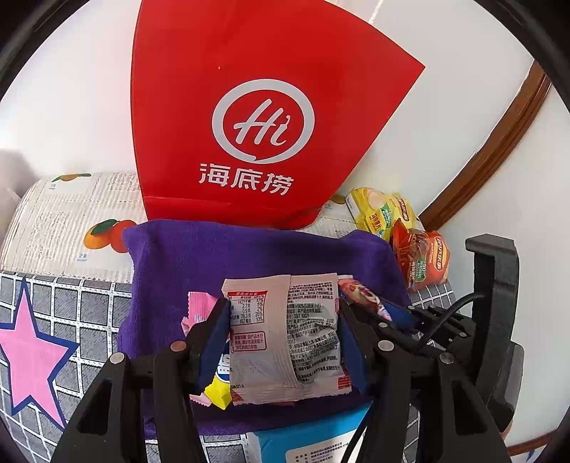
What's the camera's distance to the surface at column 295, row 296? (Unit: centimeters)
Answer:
11.0 centimeters
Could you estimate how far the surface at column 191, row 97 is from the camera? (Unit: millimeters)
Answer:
124 millimeters
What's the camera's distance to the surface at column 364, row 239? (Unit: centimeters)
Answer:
31.7 centimeters
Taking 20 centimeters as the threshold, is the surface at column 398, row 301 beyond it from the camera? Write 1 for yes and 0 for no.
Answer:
1
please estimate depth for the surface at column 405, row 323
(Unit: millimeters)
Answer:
172 millimeters
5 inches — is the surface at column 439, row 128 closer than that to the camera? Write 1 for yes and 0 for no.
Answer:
0
